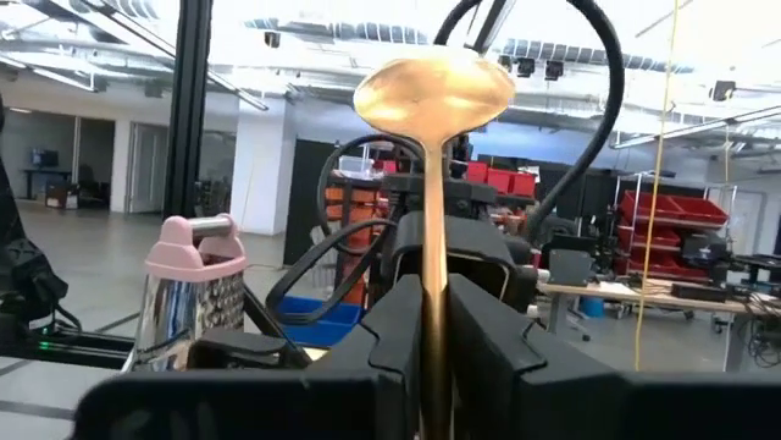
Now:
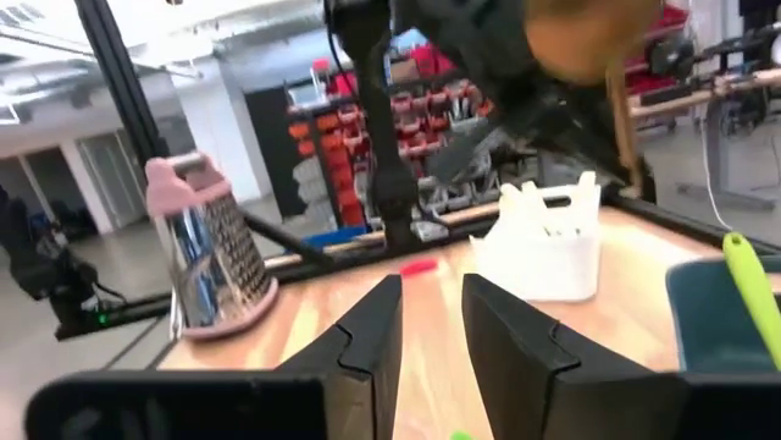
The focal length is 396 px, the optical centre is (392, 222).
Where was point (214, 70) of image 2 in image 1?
[279, 108]
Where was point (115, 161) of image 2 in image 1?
[156, 150]
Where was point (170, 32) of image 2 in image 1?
[255, 66]
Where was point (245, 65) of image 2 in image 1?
[310, 113]
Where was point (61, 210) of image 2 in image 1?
[85, 177]
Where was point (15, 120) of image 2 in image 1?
[90, 87]
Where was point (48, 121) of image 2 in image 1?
[117, 98]
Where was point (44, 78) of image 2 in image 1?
[132, 64]
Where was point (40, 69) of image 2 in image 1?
[133, 56]
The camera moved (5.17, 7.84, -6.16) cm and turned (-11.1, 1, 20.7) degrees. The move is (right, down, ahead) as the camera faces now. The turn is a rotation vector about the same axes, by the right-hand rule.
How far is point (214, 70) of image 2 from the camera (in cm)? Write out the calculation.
In image 1: (279, 108)
Lens distortion: small
With the camera's turn undone = (279, 108) rotated by (11.1, -1, -20.7) degrees = (214, 74)
Parallax in y = 74 - 70 = 4 px, too small to triangulate
Depth by eye ~ 465.7 cm
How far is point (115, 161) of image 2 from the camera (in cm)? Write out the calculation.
In image 1: (156, 150)
Lens distortion: small
With the camera's turn undone = (156, 150) rotated by (11.1, -1, -20.7) degrees = (114, 163)
Parallax in y = 163 - 161 = 2 px, too small to triangulate
Depth by eye ~ 478.4 cm
